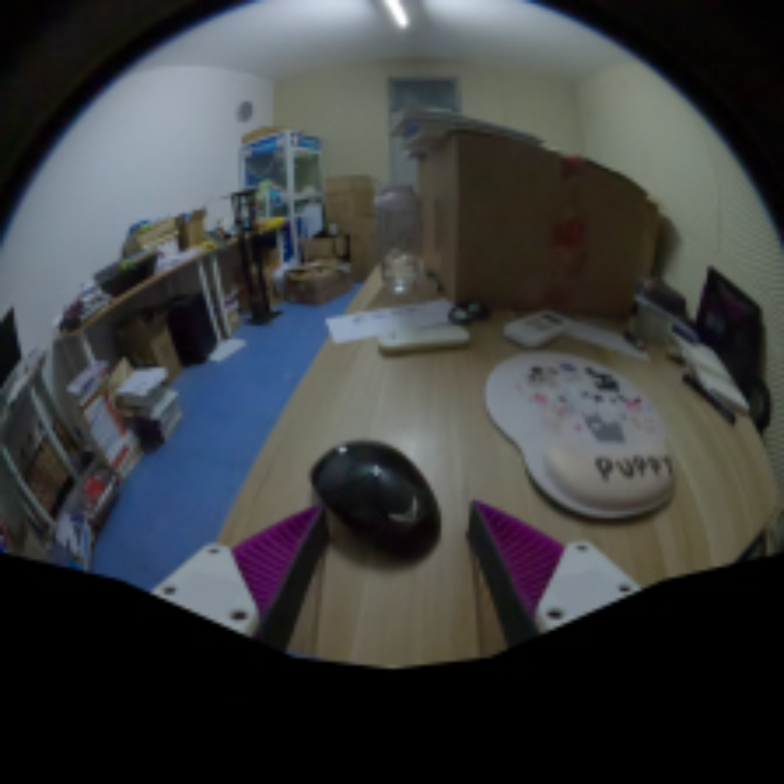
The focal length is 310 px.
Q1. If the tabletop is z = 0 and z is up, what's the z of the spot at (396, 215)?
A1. It's 15.3 cm up.

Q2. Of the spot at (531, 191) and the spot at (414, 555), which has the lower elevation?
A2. It's the spot at (414, 555).

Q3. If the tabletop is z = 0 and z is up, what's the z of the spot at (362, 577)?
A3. Its height is 0.0 cm.

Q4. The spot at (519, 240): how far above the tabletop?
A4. It's 13.1 cm up.

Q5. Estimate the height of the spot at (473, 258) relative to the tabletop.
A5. It's 9.1 cm up.

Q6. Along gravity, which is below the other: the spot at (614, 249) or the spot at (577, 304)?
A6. The spot at (577, 304) is lower.

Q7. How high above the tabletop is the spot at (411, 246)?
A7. It's 8.9 cm up.

